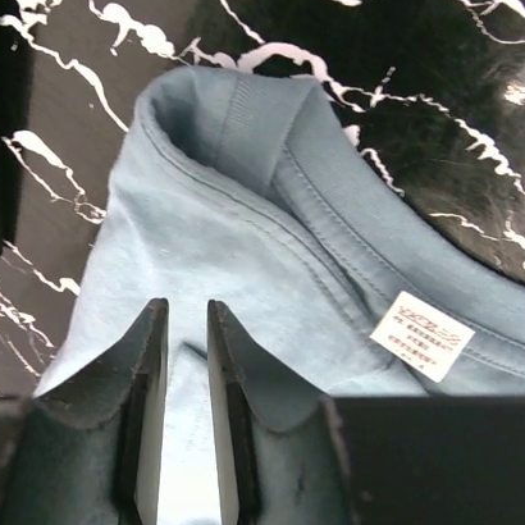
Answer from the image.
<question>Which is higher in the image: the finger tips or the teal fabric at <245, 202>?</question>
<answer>the teal fabric at <245, 202></answer>
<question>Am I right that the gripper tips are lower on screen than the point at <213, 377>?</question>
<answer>no</answer>
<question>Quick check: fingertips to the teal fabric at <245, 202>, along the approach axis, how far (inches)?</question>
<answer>1.3 inches</answer>
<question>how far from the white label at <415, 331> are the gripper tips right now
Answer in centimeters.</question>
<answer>7.4 centimeters</answer>
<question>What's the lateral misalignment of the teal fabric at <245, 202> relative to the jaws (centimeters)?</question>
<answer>right 1.9 centimeters</answer>
